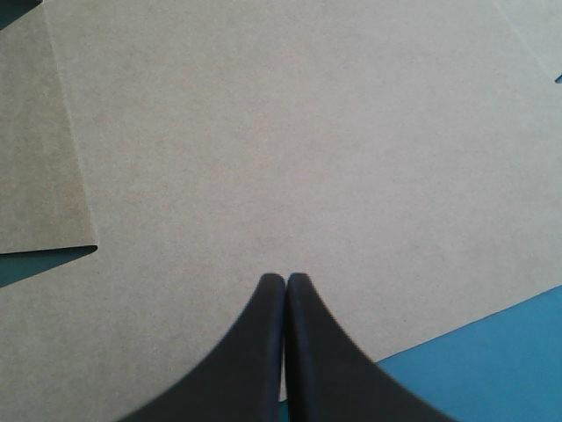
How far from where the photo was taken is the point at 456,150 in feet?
0.78

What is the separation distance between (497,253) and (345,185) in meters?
0.08

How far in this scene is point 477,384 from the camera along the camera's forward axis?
7.65 inches

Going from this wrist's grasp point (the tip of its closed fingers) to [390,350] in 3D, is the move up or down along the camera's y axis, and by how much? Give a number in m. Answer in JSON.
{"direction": "down", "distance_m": 0.040}

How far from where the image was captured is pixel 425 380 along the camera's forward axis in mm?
194

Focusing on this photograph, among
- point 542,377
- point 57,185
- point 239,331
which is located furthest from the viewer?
point 57,185

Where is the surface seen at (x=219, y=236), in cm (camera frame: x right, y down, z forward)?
(-3.1, 2.3, 22.1)

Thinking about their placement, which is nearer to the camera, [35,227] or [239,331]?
[239,331]

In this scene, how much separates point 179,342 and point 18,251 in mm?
96

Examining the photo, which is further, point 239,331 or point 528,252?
point 528,252

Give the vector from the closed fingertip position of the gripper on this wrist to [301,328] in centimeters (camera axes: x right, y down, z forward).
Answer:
(0.3, -0.4, -3.3)

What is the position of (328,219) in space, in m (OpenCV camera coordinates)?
(0.025, 0.015, 0.223)

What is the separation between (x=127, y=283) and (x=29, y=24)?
18.5cm

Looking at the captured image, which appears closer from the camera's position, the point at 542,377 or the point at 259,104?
the point at 542,377

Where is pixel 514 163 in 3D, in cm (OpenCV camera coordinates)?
(12.5, -1.4, 23.4)

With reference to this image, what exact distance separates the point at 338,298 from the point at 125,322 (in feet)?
0.33

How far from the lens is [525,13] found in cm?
27.2

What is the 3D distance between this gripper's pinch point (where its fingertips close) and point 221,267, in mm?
97

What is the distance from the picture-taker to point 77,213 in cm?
22.7

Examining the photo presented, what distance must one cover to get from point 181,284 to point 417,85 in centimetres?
17.2

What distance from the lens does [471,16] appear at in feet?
0.89

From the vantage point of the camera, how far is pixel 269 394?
0.07m

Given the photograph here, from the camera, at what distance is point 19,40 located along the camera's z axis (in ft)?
0.90

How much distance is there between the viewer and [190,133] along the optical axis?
0.24 m

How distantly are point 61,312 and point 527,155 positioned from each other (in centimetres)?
25.0

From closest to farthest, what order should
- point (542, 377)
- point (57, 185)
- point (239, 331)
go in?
point (239, 331) < point (542, 377) < point (57, 185)

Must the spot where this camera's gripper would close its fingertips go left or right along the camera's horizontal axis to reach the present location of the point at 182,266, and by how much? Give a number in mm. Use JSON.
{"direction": "left", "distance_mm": 50}
